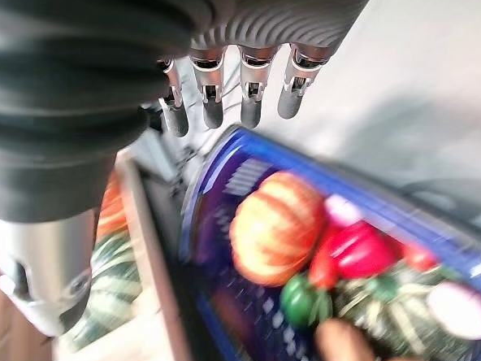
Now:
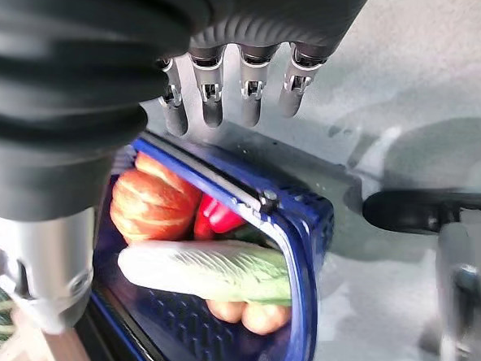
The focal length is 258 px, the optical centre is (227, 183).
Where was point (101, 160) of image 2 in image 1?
on the gripper
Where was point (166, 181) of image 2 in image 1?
[294, 208]
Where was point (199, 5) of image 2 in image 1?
on the gripper
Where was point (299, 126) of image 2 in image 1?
[437, 181]
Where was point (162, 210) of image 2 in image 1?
[285, 234]
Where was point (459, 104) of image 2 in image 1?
out of view
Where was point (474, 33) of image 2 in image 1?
out of view
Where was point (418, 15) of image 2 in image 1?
out of view
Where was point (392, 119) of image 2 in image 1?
out of view
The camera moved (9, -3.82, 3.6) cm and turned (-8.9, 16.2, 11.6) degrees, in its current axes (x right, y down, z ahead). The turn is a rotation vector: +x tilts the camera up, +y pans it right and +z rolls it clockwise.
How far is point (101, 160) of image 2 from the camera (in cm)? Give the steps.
Match in image 1: it moves with the camera, so can't triangulate
Estimated depth ≈ 6.1 cm
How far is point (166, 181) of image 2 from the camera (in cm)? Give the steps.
Match in image 1: (294, 208)
Lens distortion: small
Without the rotation = (294, 208) rotated by (8.9, -16.2, -11.6) degrees = (219, 161)
Shift in x = 219 − 166 = 53 px
Pixels from centre = 219 − 227 = -8 px
Depth = (focal length × move right − pixels from centre × move ahead) / shift = (258 × 9 − (-8) × 3.6) / 53 = (2322 − (-28.8)) / 53 = 2350.8 / 53 = 44.4 cm
